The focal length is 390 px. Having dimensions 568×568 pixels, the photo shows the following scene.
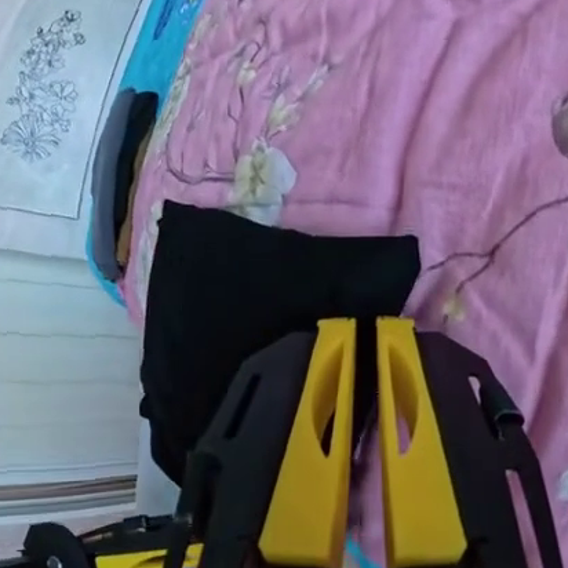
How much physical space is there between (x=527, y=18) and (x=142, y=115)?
2.851ft

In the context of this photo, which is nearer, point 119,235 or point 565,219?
point 565,219

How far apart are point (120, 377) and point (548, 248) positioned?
6.163ft

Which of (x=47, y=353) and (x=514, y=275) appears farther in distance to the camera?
(x=47, y=353)

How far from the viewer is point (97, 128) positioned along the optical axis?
1307 millimetres

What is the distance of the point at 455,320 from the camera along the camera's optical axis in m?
0.20

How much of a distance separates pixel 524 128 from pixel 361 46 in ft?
0.55

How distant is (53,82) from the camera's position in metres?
1.19

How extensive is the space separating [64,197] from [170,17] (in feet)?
2.33

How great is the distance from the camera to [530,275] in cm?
16.3

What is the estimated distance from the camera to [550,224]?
6.12 inches

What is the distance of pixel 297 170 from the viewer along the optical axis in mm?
321

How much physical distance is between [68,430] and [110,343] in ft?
1.56

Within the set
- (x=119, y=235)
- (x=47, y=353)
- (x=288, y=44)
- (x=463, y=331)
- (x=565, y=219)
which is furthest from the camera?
(x=47, y=353)

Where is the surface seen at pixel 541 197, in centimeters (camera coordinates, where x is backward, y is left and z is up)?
(-16.0, -12.3, 4.5)

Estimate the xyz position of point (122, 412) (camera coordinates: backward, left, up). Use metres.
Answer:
(-1.778, 0.812, -0.603)

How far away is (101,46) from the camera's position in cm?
122.8

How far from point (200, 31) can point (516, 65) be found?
2.389 feet

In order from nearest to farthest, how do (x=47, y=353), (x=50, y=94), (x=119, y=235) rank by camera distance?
(x=119, y=235), (x=50, y=94), (x=47, y=353)

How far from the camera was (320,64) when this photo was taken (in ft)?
1.06

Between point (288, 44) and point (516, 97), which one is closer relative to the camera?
point (516, 97)

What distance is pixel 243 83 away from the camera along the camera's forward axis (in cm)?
44.2

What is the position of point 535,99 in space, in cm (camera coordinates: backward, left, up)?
(-16.5, -12.8, 10.3)
